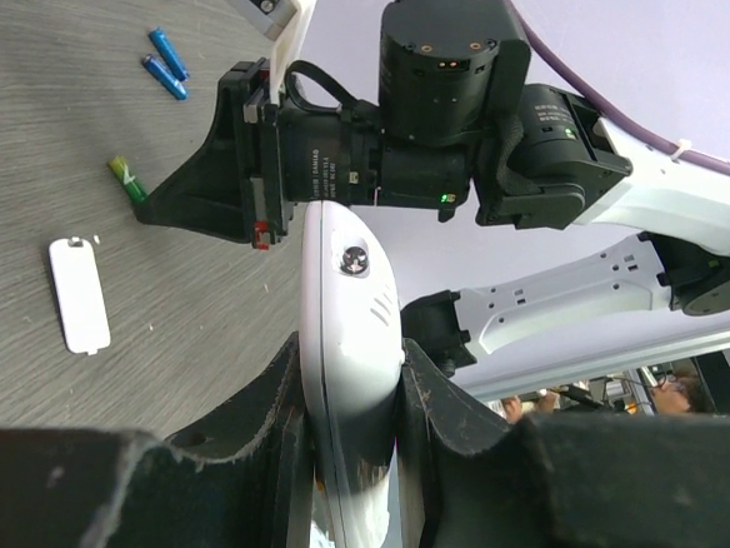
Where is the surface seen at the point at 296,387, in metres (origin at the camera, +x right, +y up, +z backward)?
(-0.014, -0.024, -0.102)

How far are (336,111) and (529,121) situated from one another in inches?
4.39

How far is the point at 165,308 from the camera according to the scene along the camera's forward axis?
325 mm

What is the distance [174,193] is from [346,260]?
0.25 metres

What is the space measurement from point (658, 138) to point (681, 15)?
483 millimetres

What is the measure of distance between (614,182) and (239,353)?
0.956ft

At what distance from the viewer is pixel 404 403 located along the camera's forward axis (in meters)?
0.10

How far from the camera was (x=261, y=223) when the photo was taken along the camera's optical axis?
295 mm

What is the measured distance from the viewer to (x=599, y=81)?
0.70 metres

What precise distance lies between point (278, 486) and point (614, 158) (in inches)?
11.24

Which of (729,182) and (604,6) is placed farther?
(604,6)

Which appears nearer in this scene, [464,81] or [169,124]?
[464,81]

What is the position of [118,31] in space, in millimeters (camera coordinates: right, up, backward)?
(-184, 180, -365)

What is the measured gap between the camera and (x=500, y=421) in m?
0.08

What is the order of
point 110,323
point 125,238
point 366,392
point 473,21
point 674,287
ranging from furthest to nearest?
point 674,287
point 125,238
point 110,323
point 473,21
point 366,392

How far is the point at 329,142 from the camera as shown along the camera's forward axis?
0.907ft

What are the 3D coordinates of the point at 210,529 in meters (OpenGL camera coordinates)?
(-0.017, -0.028, -0.052)

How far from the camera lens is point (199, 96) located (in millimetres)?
448

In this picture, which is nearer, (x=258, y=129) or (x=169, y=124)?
(x=258, y=129)

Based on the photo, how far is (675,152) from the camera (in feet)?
1.07

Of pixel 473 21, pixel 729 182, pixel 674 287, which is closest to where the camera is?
pixel 473 21

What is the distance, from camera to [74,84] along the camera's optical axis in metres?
0.31

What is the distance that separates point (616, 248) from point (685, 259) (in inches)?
2.23
